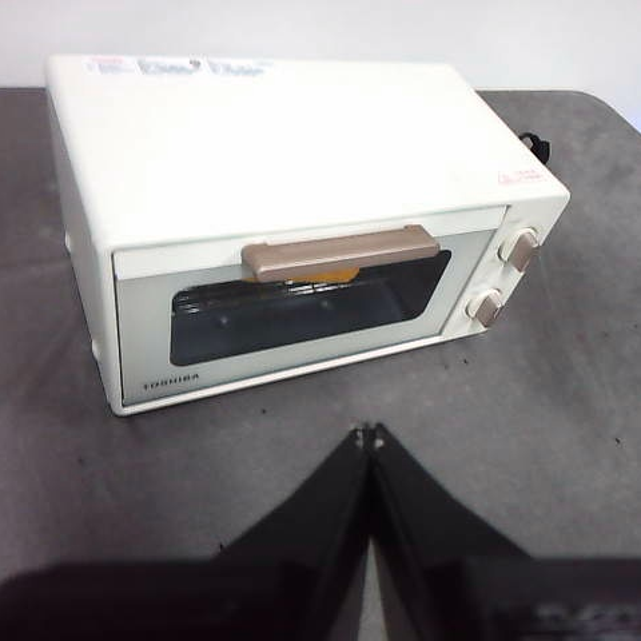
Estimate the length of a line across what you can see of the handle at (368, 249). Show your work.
Real span ≈ 13.2 cm
Opposite edges: (245, 265), (436, 241)
Apparent span = √((436 - 245)² + (265 - 241)²) = 193 px
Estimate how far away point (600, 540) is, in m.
0.523
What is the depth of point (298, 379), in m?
0.555
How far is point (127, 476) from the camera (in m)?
0.457
